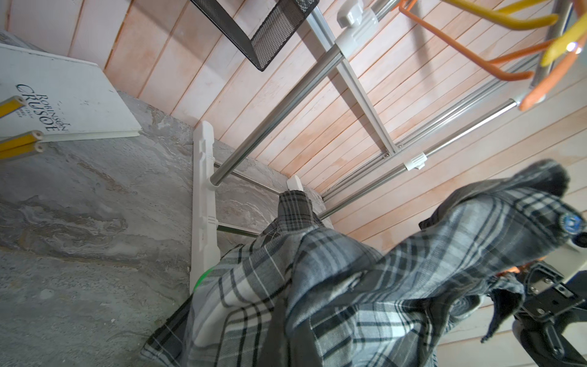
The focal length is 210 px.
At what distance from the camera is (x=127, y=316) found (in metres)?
0.257

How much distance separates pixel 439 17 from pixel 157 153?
73.7 centimetres

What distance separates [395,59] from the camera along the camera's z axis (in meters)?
0.577

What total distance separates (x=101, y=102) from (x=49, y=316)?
1.032ft

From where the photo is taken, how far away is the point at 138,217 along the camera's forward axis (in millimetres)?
327

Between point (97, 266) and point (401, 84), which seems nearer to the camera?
point (97, 266)

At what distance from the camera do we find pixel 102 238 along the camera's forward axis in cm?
27.9

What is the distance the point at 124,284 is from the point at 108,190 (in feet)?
0.450

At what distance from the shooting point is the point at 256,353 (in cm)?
9.2

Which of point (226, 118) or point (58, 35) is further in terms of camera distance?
point (226, 118)

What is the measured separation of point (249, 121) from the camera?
0.594 metres

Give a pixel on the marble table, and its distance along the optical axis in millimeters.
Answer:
(79, 222), 269 millimeters

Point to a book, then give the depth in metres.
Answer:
(64, 91), 0.323 metres

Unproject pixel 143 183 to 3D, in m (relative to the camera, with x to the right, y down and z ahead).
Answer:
(-0.254, -0.008, 0.361)

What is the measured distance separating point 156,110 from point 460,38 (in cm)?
82.4

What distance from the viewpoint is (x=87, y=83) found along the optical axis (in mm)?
358

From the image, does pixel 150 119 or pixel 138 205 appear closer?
pixel 138 205

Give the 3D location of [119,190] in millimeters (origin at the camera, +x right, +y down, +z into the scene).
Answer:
(-268, 3, 325)

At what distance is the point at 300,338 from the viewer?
0.221ft
